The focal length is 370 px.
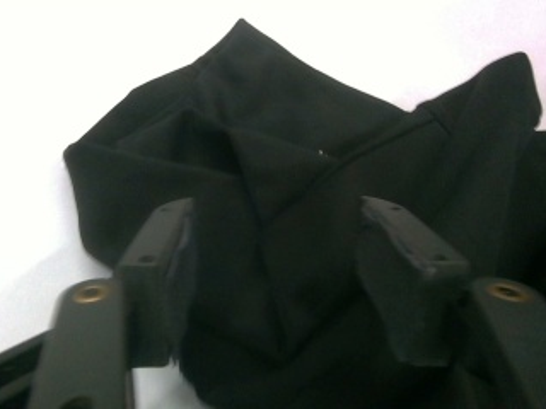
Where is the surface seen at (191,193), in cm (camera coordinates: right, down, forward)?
(-3.7, -0.5, 16.6)

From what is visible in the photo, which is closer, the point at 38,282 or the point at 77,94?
the point at 38,282

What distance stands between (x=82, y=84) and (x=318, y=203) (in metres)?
0.134

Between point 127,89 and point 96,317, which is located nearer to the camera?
point 96,317

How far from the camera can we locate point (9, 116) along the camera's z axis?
0.162 m

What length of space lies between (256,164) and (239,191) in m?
0.015

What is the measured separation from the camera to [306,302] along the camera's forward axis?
147mm

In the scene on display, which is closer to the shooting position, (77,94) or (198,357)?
(198,357)

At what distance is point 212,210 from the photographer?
0.166 meters

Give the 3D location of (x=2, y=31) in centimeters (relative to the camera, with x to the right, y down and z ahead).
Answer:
(-14.8, -9.5, 18.9)

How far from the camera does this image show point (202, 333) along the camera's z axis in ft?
0.435

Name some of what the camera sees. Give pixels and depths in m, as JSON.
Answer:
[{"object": "black garment", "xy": [280, 128], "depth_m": 0.196}]

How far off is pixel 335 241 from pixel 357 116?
0.259ft

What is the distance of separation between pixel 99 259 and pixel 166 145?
65 mm

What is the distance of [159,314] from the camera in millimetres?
68

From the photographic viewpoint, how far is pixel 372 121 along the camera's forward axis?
0.208 metres

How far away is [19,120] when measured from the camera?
0.163 m

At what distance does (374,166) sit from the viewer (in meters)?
0.190
